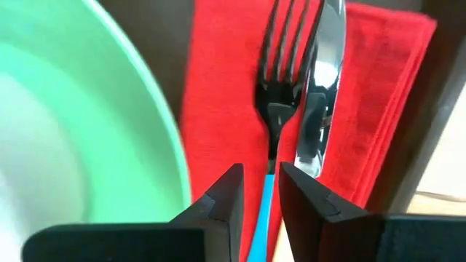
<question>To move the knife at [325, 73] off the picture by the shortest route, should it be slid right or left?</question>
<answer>right</answer>
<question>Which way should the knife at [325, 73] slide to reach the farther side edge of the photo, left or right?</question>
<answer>left</answer>
